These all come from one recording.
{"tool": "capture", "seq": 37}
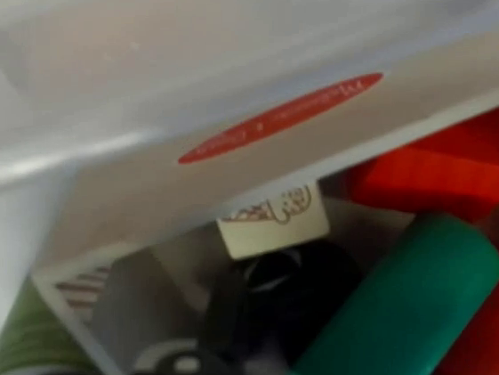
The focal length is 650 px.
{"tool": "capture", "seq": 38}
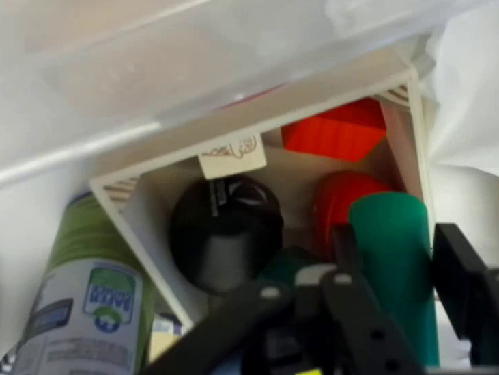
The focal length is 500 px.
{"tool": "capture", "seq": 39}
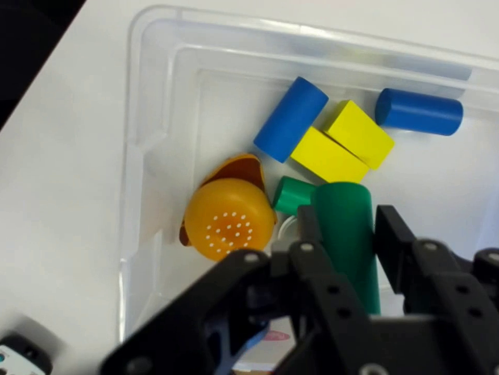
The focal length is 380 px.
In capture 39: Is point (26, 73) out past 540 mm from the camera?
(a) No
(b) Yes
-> b
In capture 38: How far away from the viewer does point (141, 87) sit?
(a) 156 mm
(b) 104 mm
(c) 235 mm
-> c
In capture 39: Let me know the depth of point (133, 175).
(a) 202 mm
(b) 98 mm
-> a
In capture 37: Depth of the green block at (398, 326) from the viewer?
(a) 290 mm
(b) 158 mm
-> b
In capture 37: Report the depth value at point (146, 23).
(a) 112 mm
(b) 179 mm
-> b
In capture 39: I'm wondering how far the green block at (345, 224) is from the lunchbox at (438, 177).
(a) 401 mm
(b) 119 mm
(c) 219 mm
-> c
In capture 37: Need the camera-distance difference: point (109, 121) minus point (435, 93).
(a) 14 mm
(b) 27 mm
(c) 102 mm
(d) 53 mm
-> d
